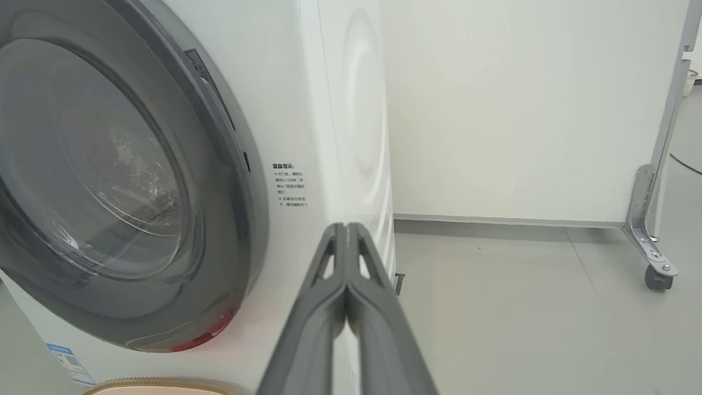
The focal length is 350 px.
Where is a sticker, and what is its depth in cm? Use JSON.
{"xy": [286, 174], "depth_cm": 31.6}
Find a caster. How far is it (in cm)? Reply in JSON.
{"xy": [659, 282], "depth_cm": 67.5}
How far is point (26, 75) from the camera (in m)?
0.346
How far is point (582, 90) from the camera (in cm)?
71.5
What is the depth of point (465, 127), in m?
0.817
